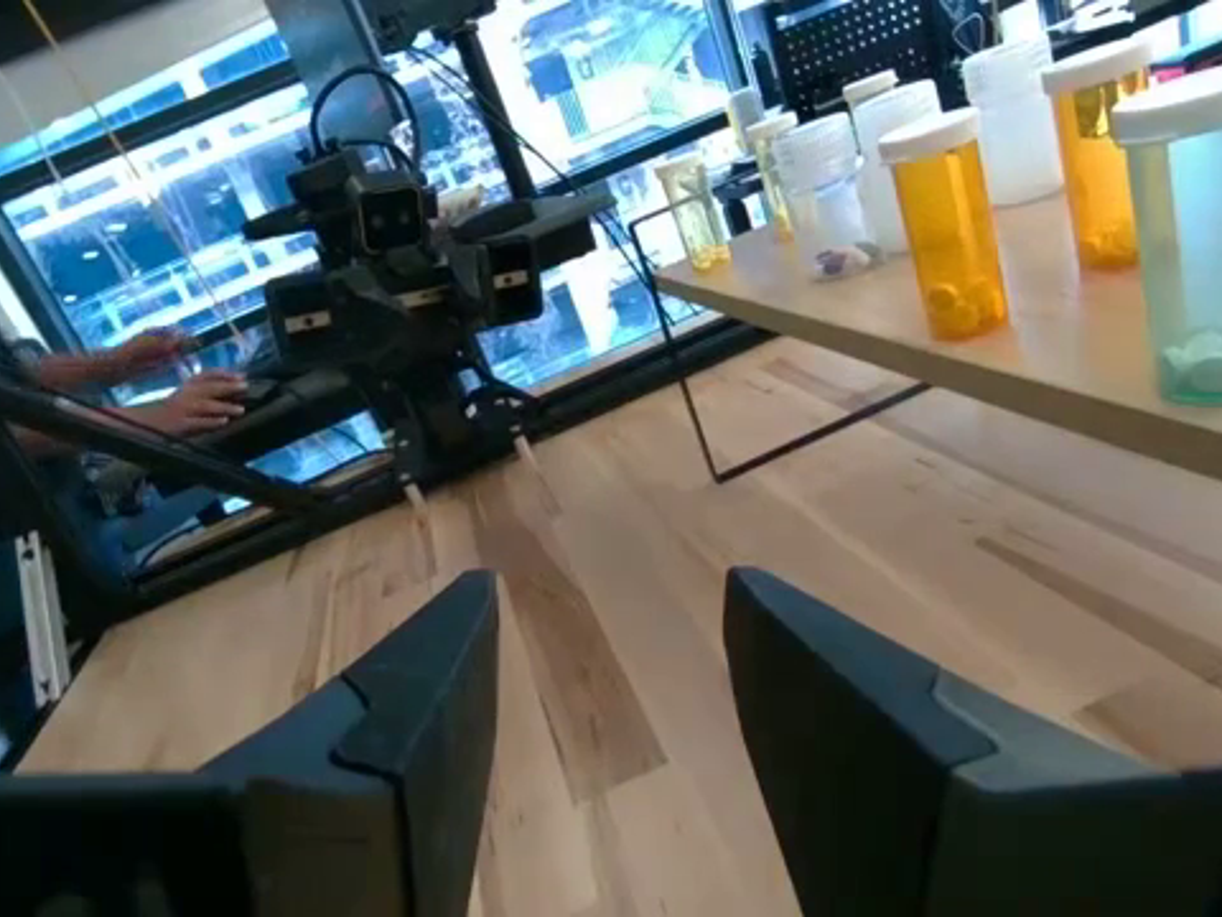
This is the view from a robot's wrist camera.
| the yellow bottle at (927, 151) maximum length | 6.4 cm. |
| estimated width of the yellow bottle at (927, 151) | 2.3 cm. |
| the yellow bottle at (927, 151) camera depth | 22.0 cm. |
